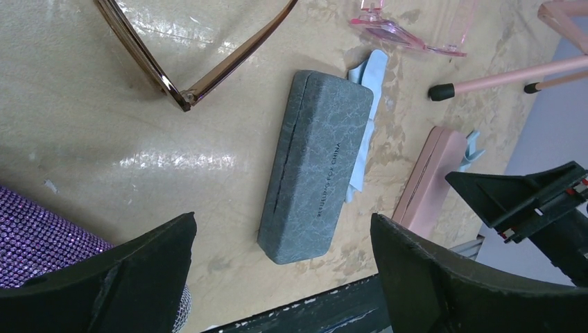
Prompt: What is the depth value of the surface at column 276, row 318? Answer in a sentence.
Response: Measured from the camera, the surface at column 276, row 318 is 32.5 centimeters away.

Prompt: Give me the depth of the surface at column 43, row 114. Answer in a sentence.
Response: From the lens, the surface at column 43, row 114 is about 15.0 centimeters away.

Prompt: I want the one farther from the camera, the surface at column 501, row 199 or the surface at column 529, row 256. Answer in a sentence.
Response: Of the surface at column 501, row 199 and the surface at column 529, row 256, the more remote from the camera is the surface at column 529, row 256.

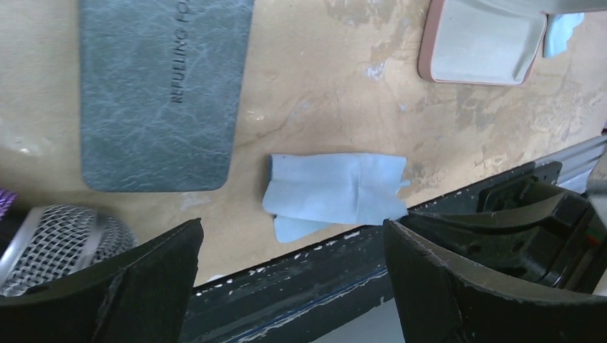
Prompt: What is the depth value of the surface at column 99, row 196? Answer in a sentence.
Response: Measured from the camera, the surface at column 99, row 196 is 16.7 centimeters away.

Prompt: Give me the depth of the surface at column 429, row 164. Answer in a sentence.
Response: From the lens, the surface at column 429, row 164 is about 31.4 centimeters away.

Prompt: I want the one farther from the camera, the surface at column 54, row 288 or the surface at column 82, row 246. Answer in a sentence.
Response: Of the surface at column 54, row 288 and the surface at column 82, row 246, the more remote from the camera is the surface at column 82, row 246.

